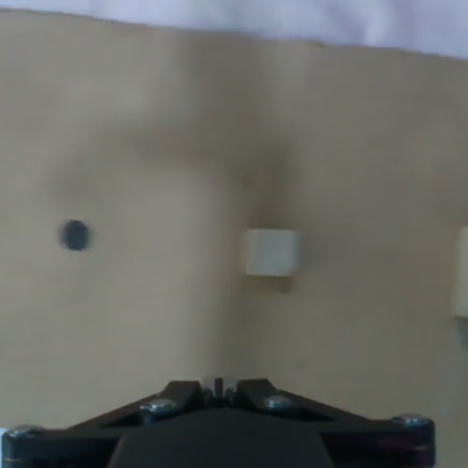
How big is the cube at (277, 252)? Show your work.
True size ~ 3.7 cm
Endpoints: (244, 252), (299, 252)
Apparent size = 299 - 244 = 55 px
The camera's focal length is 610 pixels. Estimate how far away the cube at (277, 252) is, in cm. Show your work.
Depth = focal length * true size / apparent size = 610 * 3.7 / 55 = 41.0 cm
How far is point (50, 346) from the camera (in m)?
0.419
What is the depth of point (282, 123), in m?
0.434
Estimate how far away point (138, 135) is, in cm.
43.3
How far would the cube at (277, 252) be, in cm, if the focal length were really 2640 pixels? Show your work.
Depth = focal length * true size / apparent size = 2640 * 3.7 / 55 = 177.6 cm
